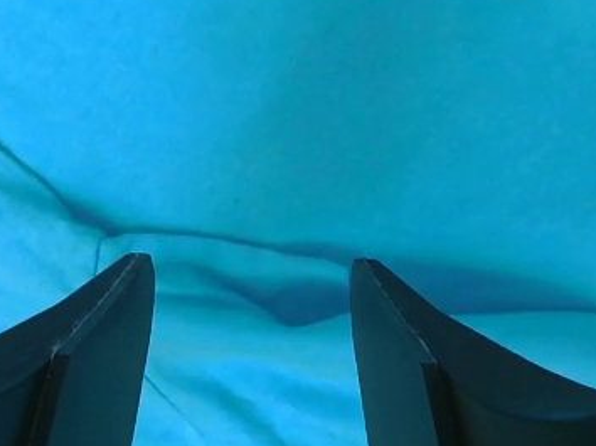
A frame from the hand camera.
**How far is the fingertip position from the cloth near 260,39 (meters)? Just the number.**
0.08

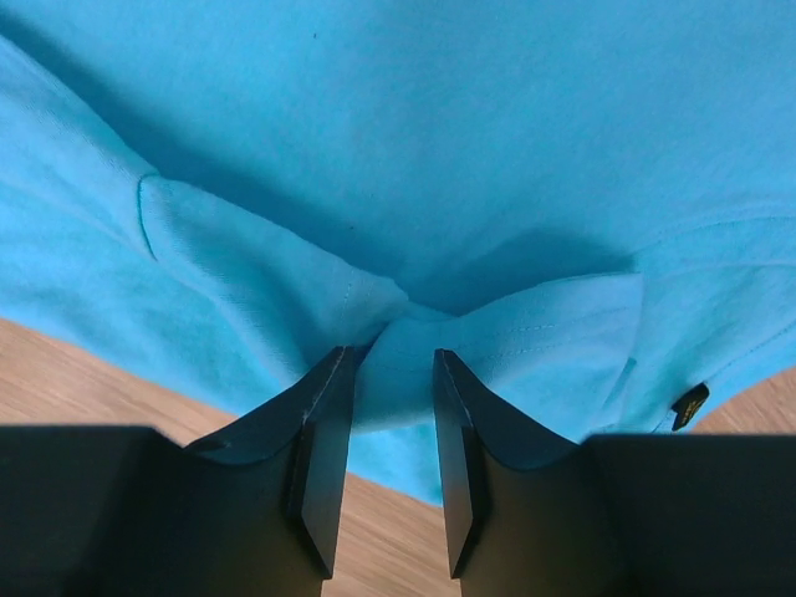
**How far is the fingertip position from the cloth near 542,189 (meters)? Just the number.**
0.07

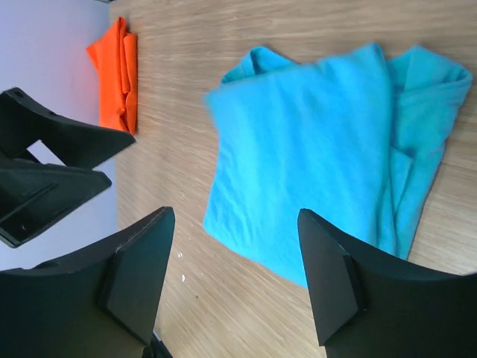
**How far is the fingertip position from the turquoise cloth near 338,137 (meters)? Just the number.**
0.12

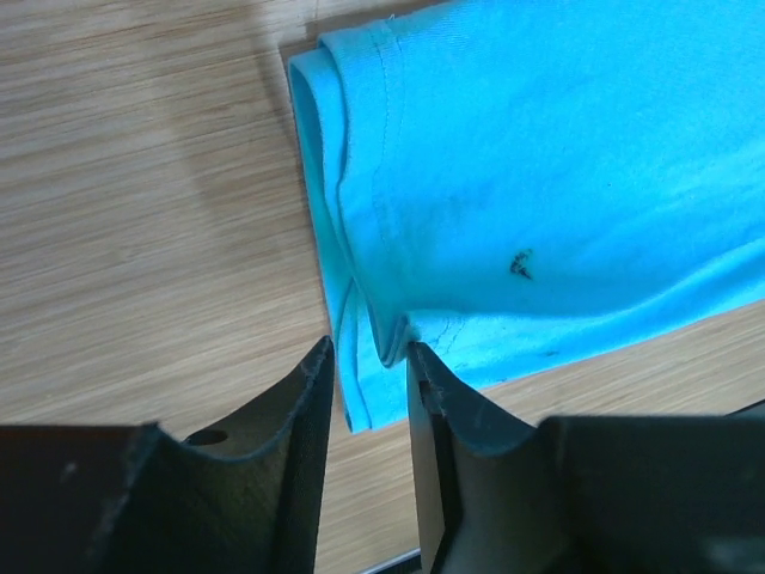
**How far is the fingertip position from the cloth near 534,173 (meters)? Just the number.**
0.09

